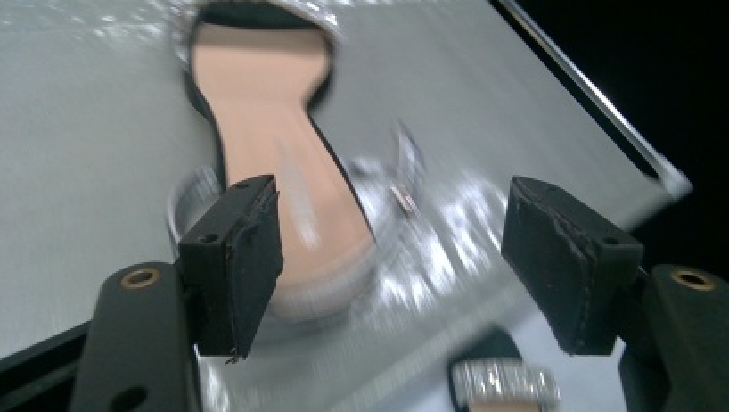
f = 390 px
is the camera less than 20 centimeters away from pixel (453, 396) no
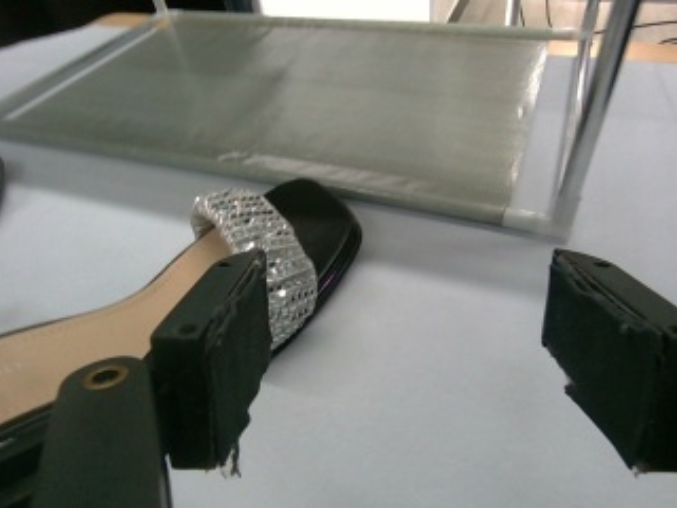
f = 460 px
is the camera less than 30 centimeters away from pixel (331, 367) yes
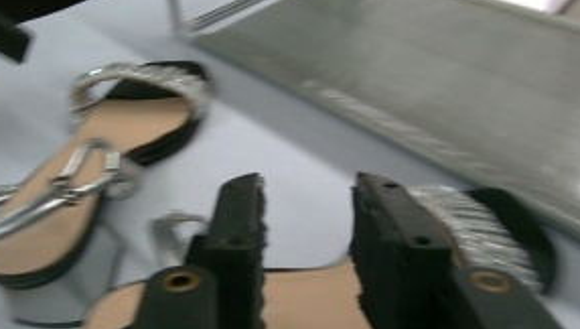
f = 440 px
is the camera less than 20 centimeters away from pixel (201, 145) no
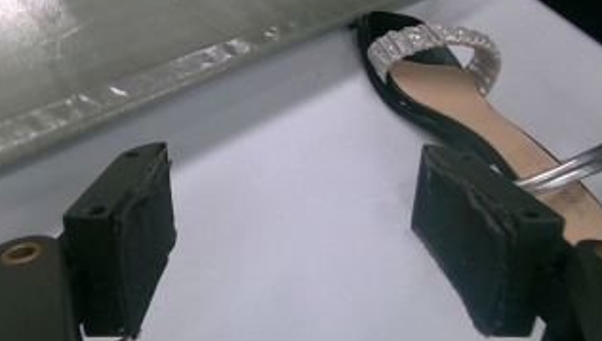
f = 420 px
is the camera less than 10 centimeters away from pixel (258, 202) no
